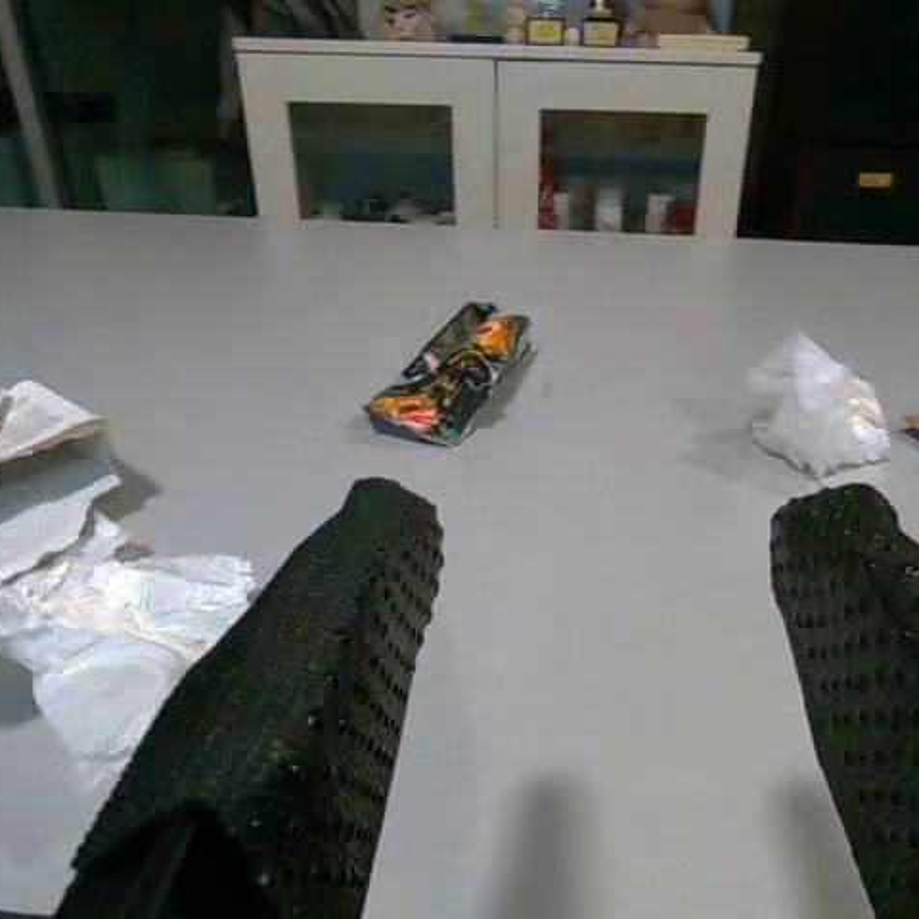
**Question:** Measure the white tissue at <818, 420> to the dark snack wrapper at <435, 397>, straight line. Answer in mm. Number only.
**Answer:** 157

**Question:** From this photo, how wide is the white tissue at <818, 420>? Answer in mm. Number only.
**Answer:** 62

